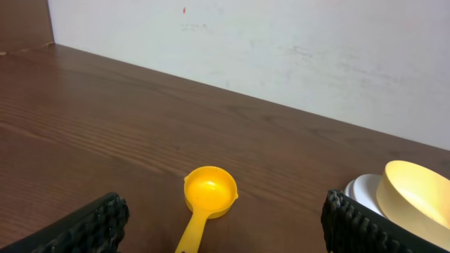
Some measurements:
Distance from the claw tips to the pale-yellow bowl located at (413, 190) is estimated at 36 centimetres.
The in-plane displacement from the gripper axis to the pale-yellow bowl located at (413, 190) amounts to 27 centimetres to the right and 16 centimetres down.
